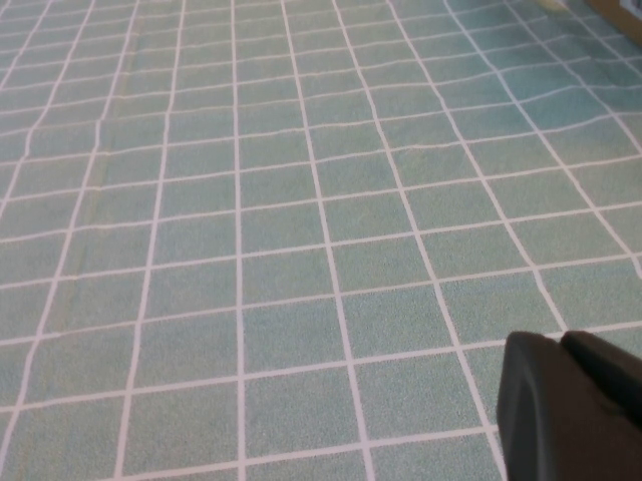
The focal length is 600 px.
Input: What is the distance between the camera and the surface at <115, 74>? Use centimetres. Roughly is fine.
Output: That's 50 cm.
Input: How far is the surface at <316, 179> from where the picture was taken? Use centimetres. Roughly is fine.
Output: 37 cm.
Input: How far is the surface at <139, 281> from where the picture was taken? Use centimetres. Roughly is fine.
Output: Approximately 32 cm.
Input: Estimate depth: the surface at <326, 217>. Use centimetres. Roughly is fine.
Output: 34 cm, roughly.
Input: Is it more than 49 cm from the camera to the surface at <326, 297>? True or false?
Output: false
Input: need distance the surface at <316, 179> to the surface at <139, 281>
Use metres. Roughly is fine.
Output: About 0.12 m.
